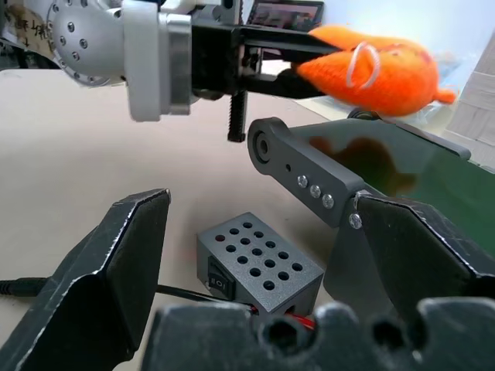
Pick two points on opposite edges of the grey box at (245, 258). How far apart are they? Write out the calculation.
True size: about 6.9 cm
Opposite edges: (197, 241), (319, 285)
Apparent size = sqrt((319 - 197)^2 + (285 - 241)^2) = 130 px
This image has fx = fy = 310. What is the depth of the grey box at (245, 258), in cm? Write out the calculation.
Distance = focal length * true size / apparent size = 310 * 6.9 / 130 = 16.5 cm
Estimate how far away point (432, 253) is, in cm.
6.5
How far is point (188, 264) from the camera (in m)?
0.197
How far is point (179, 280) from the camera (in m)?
0.187
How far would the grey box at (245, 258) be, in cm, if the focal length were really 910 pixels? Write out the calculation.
Distance = focal length * true size / apparent size = 910 * 6.9 / 130 = 48.3 cm
